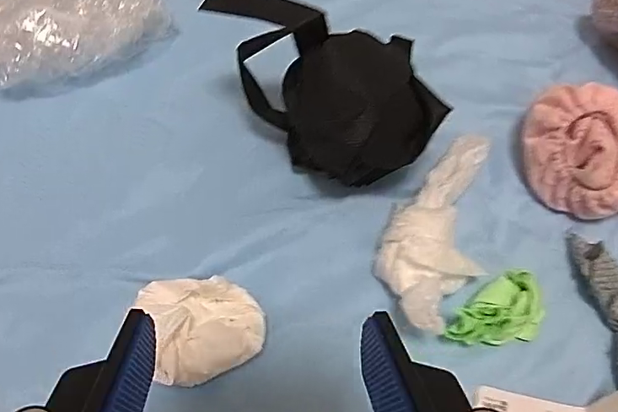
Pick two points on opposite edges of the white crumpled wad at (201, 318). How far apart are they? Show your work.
Physical size: about 4.5 cm
Edges: (190, 279), (217, 376)
Size in the image = sqrt((217 - 190)^2 + (376 - 279)^2) = 101 px
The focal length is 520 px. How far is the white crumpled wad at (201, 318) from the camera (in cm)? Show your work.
Depth = focal length * physical size / size in the image = 520 * 4.5 / 101 = 23.2 cm
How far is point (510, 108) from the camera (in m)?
0.335
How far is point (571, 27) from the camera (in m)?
0.414
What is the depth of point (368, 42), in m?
0.241
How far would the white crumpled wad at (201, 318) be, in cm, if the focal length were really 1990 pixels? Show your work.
Depth = focal length * physical size / size in the image = 1990 * 4.5 / 101 = 88.7 cm
